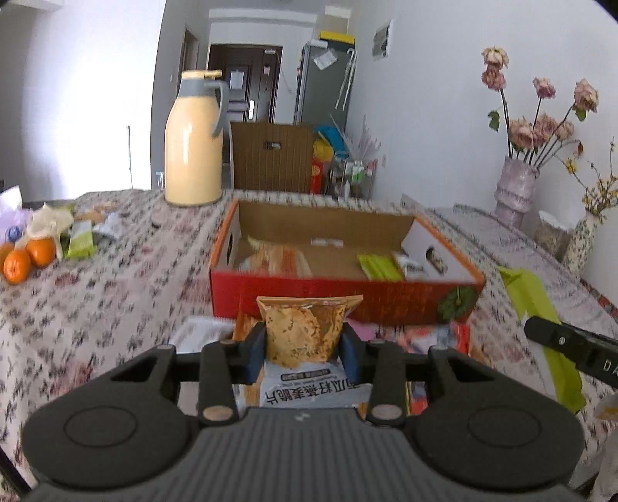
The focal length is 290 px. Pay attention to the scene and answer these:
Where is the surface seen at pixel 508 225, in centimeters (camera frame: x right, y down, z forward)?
(59.4, -9.5, 68.5)

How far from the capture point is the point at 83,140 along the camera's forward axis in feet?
6.954

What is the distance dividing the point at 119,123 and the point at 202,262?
106.84 inches

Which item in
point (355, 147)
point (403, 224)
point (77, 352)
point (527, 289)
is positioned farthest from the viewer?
point (355, 147)

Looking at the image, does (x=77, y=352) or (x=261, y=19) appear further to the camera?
(x=261, y=19)

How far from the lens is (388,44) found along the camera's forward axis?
1743 millimetres

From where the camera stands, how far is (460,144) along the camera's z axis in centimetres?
111.9

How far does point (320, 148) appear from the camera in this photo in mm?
2677

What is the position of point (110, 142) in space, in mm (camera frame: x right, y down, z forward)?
(-1902, -1138, 2211)

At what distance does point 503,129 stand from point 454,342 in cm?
104.0

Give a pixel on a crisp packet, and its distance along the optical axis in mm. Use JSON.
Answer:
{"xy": [305, 332], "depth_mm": 126}

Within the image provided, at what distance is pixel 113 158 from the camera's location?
2.294m

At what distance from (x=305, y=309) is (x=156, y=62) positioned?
2.924 m

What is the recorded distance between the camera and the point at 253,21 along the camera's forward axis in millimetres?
3387

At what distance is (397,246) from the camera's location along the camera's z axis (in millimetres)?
525

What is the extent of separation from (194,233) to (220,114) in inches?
10.04

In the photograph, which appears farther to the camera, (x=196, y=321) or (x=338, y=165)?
(x=338, y=165)

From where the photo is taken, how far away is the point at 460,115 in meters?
1.087
